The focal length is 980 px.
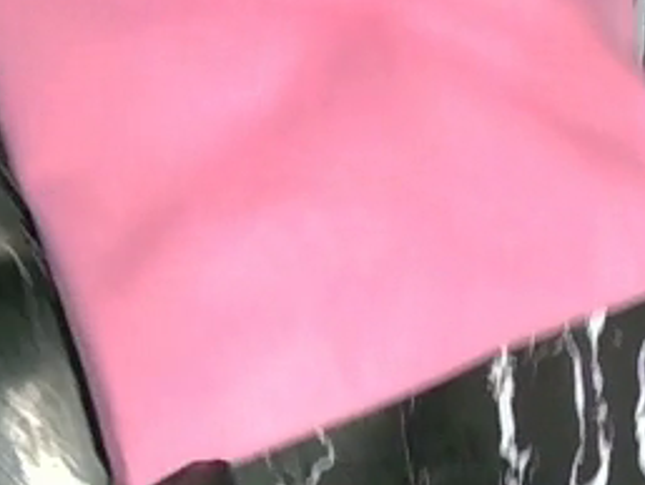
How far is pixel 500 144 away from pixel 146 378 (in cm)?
12.5

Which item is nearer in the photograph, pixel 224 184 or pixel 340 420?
pixel 224 184

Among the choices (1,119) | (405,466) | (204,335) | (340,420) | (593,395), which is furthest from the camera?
(593,395)

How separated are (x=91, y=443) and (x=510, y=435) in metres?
0.15

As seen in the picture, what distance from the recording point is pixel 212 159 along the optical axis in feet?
0.90

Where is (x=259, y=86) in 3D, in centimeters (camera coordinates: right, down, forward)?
(-1.6, -4.2, 28.0)

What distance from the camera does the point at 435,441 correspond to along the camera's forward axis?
329 mm

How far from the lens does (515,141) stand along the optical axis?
301 millimetres

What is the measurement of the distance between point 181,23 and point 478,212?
9.9 centimetres

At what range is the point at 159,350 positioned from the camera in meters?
0.27

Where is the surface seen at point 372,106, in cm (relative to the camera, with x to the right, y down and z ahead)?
(1.5, -3.9, 29.3)

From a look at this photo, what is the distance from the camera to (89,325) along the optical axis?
26.0cm

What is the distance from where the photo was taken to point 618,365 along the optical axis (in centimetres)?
36.7

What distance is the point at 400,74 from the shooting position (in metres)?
0.30

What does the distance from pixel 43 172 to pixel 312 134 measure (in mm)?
72

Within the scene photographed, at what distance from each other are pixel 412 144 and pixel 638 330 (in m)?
0.14

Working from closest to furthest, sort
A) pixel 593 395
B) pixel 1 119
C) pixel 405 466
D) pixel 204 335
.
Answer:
pixel 1 119 < pixel 204 335 < pixel 405 466 < pixel 593 395

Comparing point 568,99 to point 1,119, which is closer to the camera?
point 1,119

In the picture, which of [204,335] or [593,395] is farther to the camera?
[593,395]

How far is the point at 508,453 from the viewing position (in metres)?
0.34

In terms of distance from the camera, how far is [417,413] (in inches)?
12.80

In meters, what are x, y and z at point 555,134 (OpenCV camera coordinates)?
(0.073, -0.034, 0.304)

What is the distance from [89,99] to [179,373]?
0.07m
